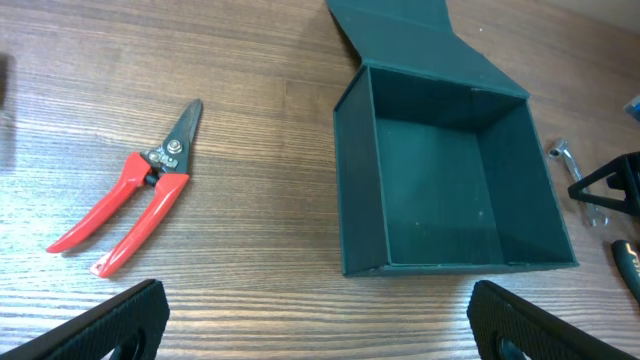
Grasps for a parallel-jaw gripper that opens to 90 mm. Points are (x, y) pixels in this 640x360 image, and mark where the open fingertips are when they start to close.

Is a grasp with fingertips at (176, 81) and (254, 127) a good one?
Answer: No

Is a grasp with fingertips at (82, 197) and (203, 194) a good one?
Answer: Yes

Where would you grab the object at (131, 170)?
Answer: [[119, 155], [194, 198]]

